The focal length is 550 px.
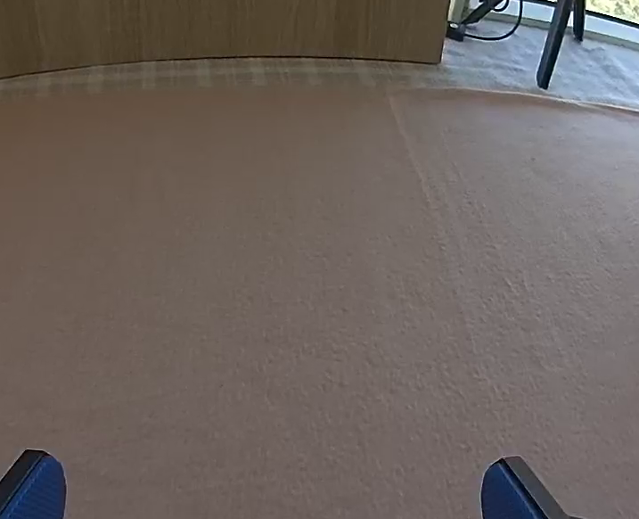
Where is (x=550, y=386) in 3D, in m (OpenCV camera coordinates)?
(0.135, 0.071, 0.293)

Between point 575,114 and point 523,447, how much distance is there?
1.191ft

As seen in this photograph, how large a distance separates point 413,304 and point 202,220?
14.1 centimetres

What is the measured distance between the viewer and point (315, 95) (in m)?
0.449

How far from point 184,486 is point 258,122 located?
28.0 cm

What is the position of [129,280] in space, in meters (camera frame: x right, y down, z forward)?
(-0.110, 0.011, 0.307)

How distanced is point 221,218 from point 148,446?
0.155 m

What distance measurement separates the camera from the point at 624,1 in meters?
0.654

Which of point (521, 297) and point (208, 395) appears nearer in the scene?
point (208, 395)

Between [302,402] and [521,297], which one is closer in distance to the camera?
[302,402]

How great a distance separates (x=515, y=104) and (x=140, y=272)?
374 millimetres

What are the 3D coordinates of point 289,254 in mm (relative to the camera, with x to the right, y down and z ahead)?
(-18, -3, 333)

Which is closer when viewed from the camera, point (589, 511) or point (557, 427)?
point (589, 511)

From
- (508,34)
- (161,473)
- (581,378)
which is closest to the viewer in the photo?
(161,473)

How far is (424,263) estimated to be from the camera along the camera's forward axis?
0.341m

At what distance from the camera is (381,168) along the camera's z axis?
0.395 metres

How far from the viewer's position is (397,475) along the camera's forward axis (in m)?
0.251

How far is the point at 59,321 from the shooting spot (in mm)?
283

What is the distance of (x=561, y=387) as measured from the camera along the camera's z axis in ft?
0.964

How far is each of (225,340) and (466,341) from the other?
0.137 metres

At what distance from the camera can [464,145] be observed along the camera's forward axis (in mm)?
428

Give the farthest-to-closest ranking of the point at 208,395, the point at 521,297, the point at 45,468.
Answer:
the point at 521,297 > the point at 208,395 > the point at 45,468

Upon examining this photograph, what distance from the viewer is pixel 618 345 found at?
12.53 inches
